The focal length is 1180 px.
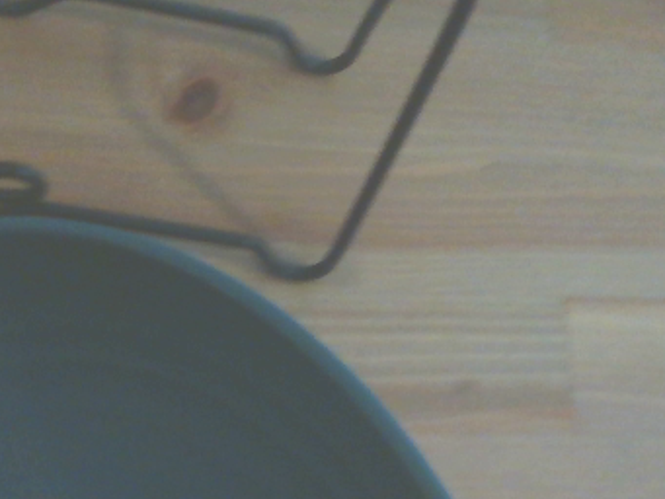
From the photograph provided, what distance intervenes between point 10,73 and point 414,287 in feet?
0.472

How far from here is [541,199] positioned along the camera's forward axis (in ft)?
1.370

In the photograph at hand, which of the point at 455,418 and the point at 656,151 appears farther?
the point at 656,151

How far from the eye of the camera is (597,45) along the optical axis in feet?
1.491

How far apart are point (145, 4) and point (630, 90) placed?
0.601ft

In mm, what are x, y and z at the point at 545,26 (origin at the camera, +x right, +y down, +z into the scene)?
(79, -82, 450)

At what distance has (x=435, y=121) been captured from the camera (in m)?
0.417

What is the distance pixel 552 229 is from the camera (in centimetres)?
41.4

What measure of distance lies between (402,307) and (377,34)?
104 mm

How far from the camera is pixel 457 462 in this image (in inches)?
14.37

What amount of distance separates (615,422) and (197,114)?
0.560 ft

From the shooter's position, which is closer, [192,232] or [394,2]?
[192,232]

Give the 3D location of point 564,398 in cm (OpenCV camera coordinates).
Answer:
(7.6, 4.9, 38.8)

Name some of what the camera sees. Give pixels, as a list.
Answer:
- wire stand [318,65]

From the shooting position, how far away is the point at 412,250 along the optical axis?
0.392 metres

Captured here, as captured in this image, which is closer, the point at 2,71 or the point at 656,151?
the point at 2,71

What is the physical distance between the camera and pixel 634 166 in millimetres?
437

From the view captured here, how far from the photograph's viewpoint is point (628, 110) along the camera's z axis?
1.466 feet
